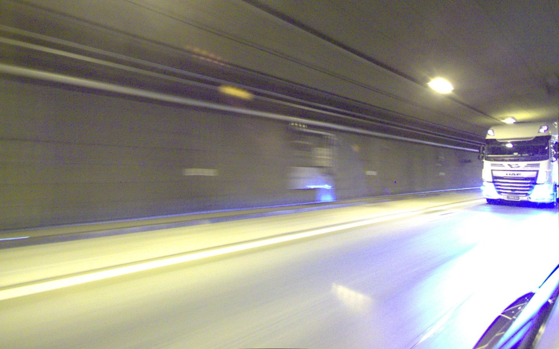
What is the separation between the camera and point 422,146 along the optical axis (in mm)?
20187

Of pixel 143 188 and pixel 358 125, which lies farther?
pixel 358 125

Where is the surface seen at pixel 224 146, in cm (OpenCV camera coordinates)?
(-177, -82, 994)

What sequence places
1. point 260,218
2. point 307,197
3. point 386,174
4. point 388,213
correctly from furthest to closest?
1. point 386,174
2. point 307,197
3. point 388,213
4. point 260,218

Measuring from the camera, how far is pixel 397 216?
9683mm

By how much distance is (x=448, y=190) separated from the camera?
21.0m

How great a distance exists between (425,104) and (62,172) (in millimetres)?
15481

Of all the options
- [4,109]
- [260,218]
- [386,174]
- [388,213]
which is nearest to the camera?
[4,109]

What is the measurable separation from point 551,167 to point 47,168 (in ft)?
58.9

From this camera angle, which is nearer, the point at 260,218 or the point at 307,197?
the point at 260,218

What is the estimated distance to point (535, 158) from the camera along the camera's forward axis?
41.5 feet

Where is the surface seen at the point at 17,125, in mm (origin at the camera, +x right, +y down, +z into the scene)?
(-5771, -990, 6456)

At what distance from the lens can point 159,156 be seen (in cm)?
849

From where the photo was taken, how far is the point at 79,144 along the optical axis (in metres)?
7.20

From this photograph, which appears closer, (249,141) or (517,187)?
(249,141)

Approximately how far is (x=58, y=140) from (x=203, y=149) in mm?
3774

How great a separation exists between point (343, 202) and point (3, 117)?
441 inches

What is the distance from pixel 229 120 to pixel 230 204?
2.80 m

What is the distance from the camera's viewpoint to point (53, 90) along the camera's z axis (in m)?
6.89

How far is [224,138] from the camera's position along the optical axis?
32.5ft

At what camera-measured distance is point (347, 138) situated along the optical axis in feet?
47.8

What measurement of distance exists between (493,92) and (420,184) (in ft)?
26.3

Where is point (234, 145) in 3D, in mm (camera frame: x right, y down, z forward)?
(-1471, -857, 10197)
